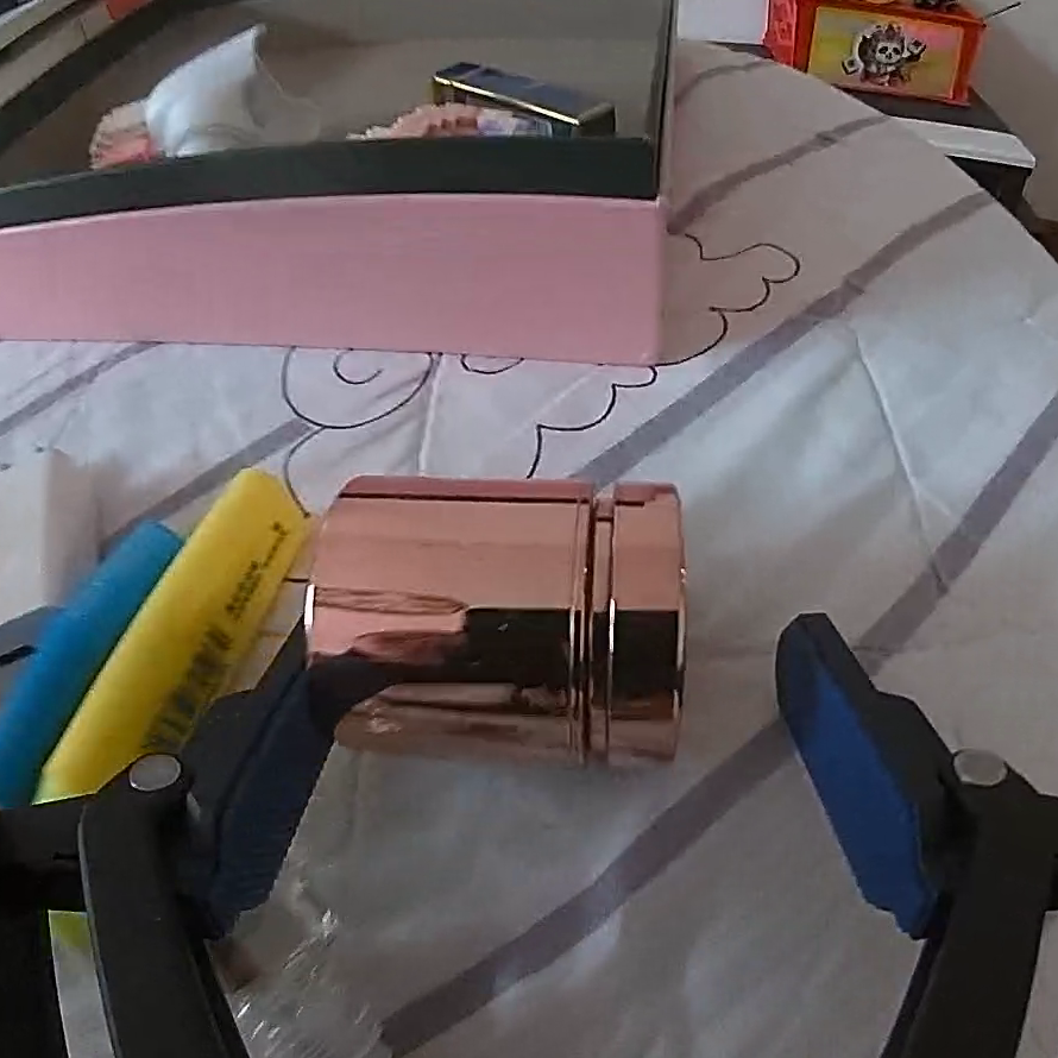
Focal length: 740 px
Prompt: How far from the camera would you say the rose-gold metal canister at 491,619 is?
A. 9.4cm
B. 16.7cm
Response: A

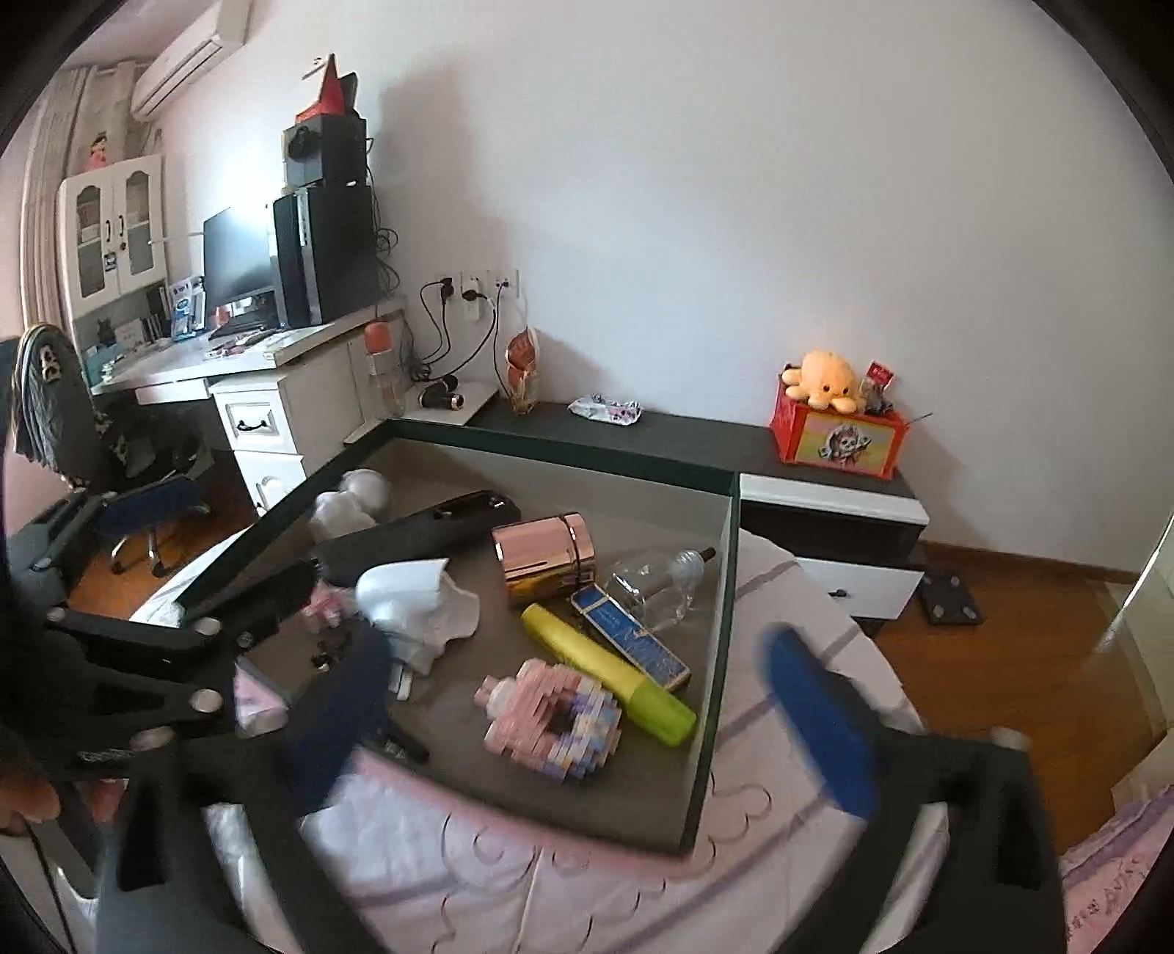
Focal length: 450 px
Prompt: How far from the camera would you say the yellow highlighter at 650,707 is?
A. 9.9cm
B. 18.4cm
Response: B

